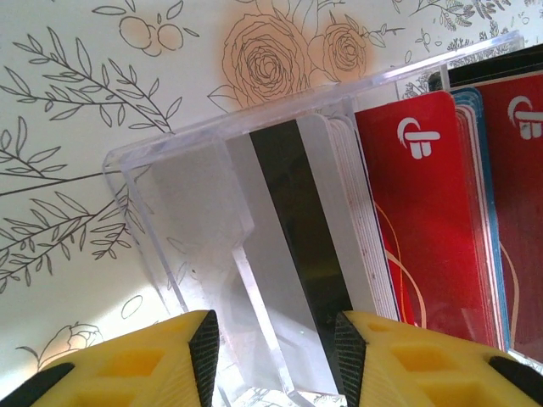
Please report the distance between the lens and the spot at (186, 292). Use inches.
Around 4.5 inches
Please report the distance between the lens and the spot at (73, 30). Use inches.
Around 3.6 inches
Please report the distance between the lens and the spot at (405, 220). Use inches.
Around 3.6 inches
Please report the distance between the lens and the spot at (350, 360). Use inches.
Around 3.4 inches
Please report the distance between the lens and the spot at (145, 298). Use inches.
Around 4.2 inches
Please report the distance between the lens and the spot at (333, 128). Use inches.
Around 2.9 inches
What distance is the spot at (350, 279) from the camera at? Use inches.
Around 3.4 inches
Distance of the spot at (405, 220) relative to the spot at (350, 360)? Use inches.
Around 1.6 inches
